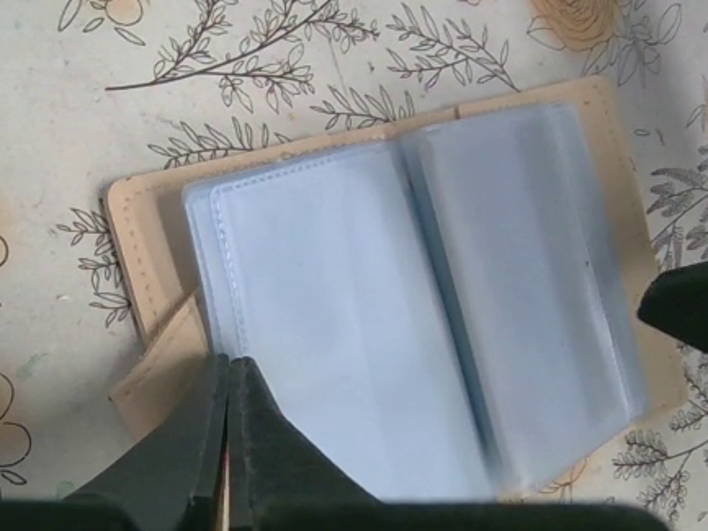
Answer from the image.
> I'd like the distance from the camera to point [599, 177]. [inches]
Estimated at 8.7 in.
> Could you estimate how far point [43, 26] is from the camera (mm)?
Estimated at 143 mm.
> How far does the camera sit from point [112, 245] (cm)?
The camera is 14.6 cm from point [112, 245].
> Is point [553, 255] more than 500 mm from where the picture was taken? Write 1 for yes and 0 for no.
0
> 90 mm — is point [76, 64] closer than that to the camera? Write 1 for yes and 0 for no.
0
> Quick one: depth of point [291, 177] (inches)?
Point [291, 177] sits about 6.5 in away.
